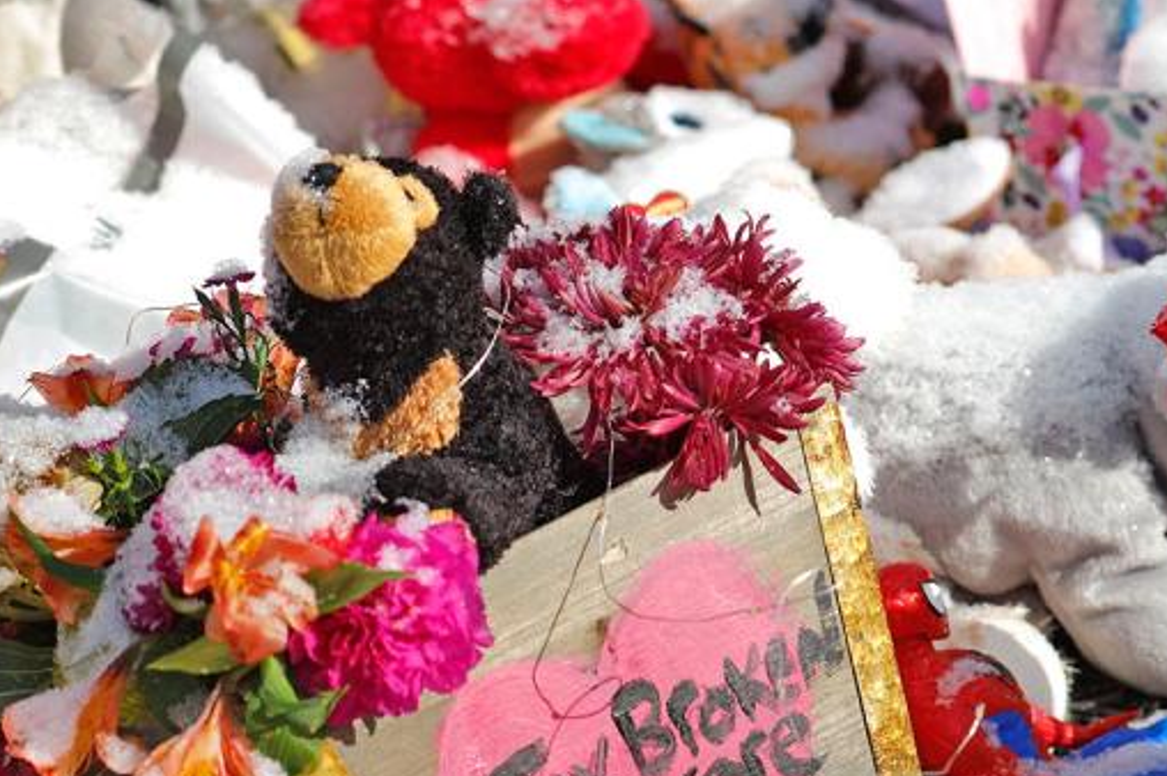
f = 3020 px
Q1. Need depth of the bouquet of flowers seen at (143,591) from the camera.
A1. Approx. 118 centimetres

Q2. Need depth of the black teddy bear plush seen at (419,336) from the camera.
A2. Approx. 124 centimetres

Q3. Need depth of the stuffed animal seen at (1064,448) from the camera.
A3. Approx. 167 centimetres

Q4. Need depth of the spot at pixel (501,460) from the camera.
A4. Approx. 126 centimetres

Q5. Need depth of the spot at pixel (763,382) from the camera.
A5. Approx. 128 centimetres

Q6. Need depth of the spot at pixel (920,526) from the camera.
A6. Approx. 173 centimetres

